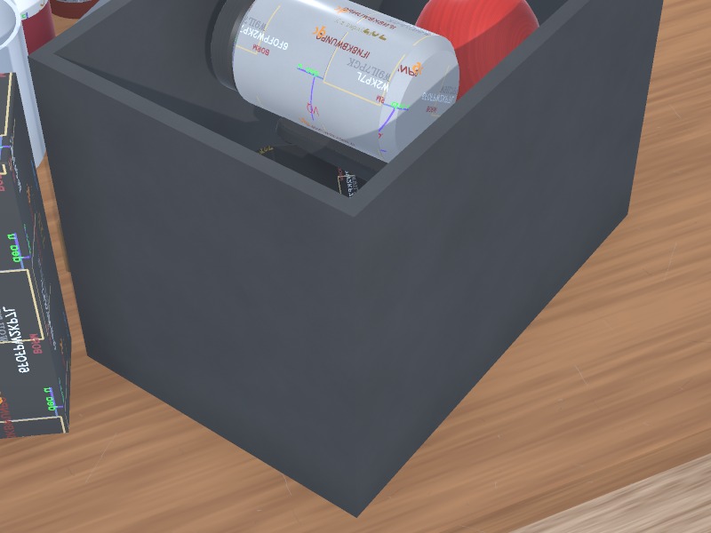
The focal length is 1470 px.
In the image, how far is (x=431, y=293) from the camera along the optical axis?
745 millimetres

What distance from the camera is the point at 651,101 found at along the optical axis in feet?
3.438

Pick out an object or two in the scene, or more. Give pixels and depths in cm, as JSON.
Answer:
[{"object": "jar", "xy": [337, 69], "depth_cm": 74.7}]

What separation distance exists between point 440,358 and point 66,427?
217mm

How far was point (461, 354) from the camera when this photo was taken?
0.818m

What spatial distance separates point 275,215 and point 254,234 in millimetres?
23

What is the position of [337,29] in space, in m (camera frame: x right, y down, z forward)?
(-0.009, -0.122, 0.755)

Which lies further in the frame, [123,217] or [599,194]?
[599,194]

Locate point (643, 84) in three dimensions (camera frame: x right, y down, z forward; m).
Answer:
(0.172, -0.109, 0.879)

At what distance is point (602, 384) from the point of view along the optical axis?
0.858 metres

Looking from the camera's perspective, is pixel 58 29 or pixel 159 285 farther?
pixel 58 29

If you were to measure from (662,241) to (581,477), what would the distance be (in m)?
0.201

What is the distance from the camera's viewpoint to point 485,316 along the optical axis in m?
0.824

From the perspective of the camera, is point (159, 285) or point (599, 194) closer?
point (159, 285)

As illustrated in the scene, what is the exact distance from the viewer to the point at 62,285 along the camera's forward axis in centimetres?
91.9

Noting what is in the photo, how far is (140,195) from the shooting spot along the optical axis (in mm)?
734

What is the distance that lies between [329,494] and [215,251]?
159 mm

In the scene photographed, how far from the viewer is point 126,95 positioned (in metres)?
0.699
